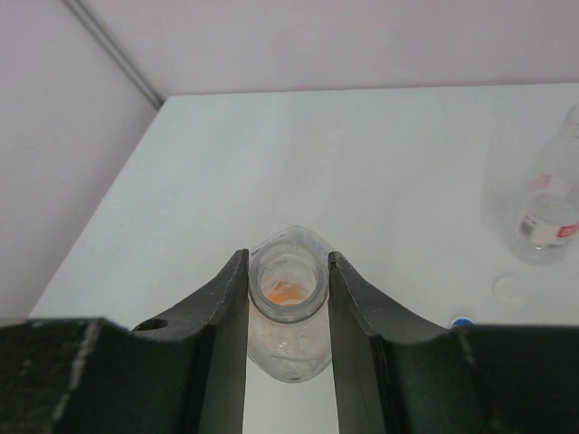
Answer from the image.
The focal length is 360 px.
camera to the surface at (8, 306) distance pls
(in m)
Roughly 0.715 m from the viewpoint.
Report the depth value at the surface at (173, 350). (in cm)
Around 5.0 cm.
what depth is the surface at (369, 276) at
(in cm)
That's 49.4 cm.
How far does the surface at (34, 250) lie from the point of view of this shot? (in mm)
Depth: 744 mm.
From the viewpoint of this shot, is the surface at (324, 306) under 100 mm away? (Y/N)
N
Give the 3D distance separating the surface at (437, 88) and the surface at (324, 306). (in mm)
About 593 mm.
